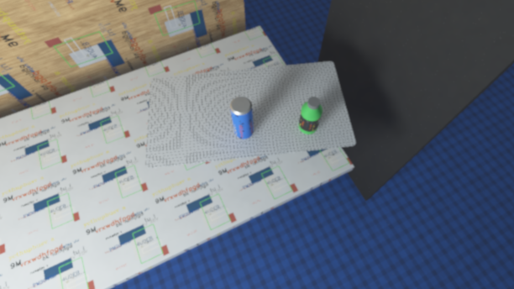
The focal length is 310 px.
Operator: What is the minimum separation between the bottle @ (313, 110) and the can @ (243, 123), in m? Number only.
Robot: 0.126
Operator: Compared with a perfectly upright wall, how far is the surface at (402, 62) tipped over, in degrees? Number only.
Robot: 0
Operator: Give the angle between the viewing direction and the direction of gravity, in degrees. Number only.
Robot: 26
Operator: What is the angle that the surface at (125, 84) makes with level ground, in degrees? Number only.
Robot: 0
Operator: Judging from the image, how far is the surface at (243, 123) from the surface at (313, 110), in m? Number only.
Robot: 0.177
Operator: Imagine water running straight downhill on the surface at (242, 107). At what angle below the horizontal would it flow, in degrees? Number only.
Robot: 1
